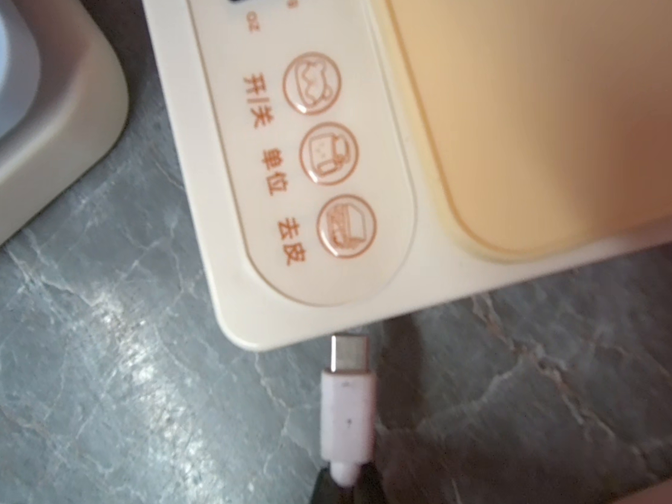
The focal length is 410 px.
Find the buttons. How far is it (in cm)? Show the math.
Pixel: (331, 156)
Edges: (319, 125), (339, 182)
Apparent span = √((339 - 319)² + (182 - 125)²) = 60 px
True span ≈ 1.2 cm
Distance from the camera = focal length × true span / apparent span = 410 × 1.2 / 60 = 8.2 cm
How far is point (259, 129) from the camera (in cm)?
8.8
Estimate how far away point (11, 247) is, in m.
0.11
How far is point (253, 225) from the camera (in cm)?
8.8
